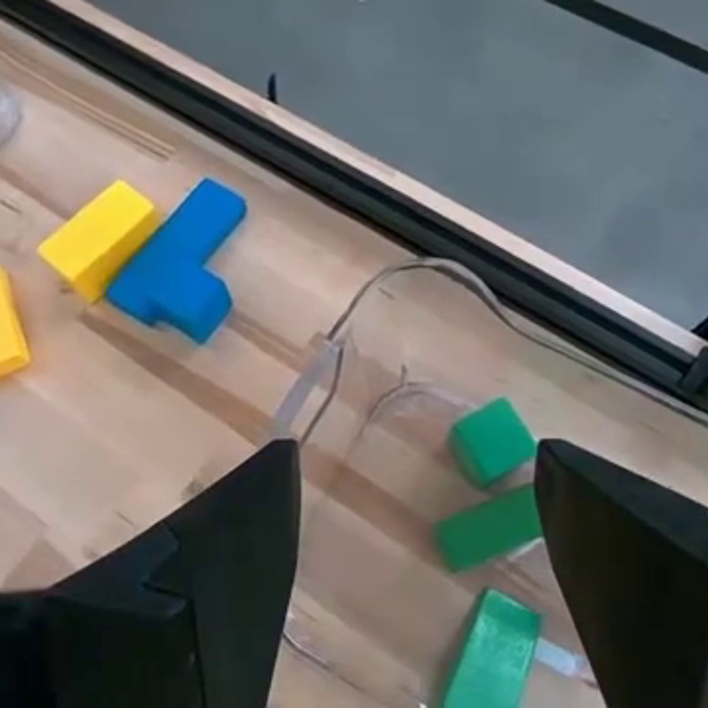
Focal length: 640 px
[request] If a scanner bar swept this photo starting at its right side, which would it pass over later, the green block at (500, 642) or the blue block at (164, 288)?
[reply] the blue block
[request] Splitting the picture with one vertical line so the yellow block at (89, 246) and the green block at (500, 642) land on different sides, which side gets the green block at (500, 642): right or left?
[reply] right
